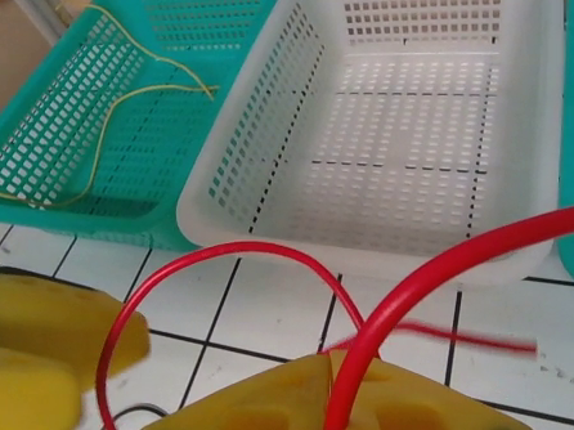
The point at (167,35) is at a depth of 0.67 m.
Along the camera's viewing axis, the point at (291,264) is 0.46 m out.
Checking the point at (265,407) against the point at (138,243), the farther from the camera turns out to be the point at (138,243).
From where the picture was taken, the point at (268,352) is about 0.42 m away.
The point at (530,71) is at a depth of 0.41 m.
The estimated depth of the point at (176,394) from the camera is 0.42 m.
The point at (530,71) lies at a distance from the point at (167,35) of about 0.46 m.
